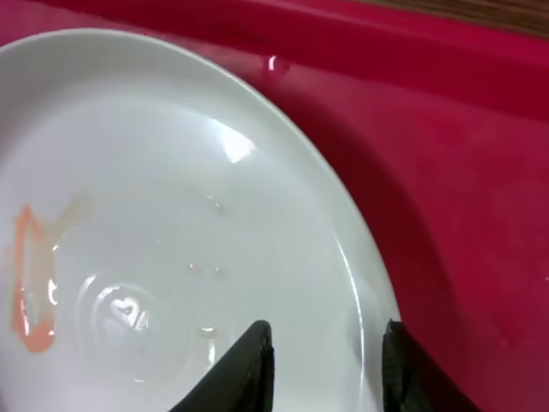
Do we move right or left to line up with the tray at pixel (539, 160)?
right
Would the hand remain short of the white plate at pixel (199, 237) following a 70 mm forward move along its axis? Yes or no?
no
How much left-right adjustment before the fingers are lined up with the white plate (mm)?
left 39 mm
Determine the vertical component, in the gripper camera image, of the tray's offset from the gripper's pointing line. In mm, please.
up 33 mm
